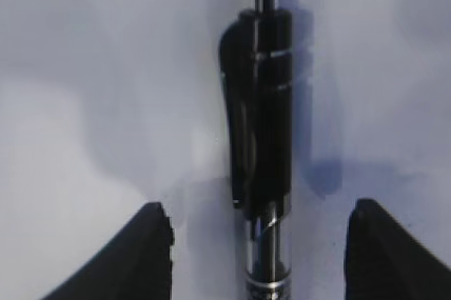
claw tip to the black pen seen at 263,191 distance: 0.007 m
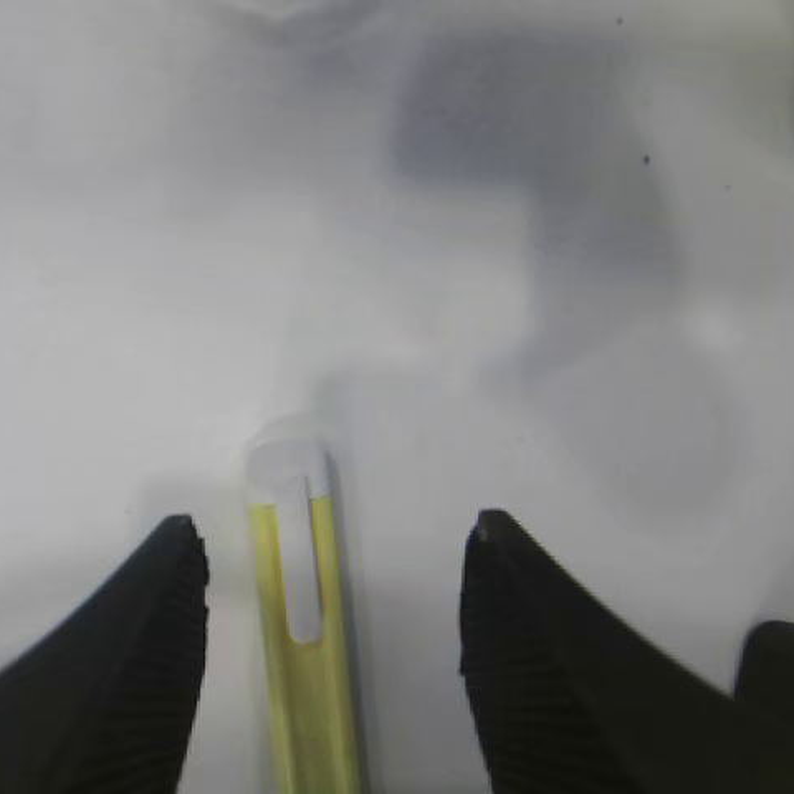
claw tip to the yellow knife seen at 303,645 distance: 0.038 m
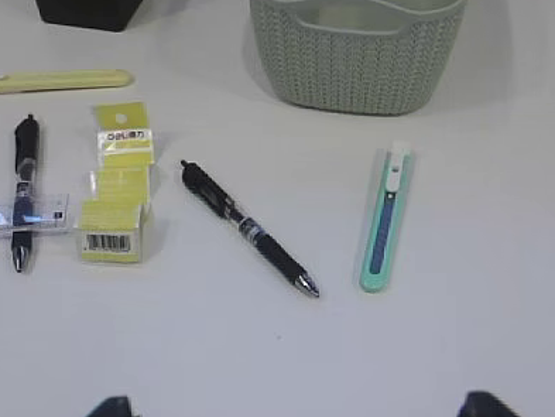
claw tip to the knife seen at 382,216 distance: 0.333 m
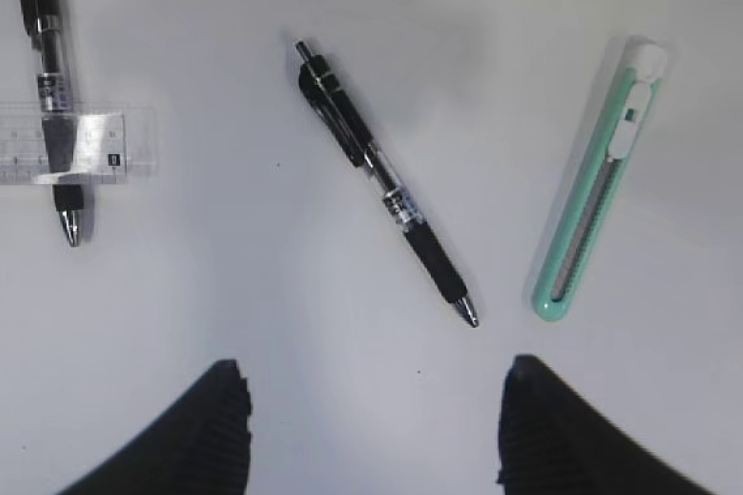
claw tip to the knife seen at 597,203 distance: 0.196 m
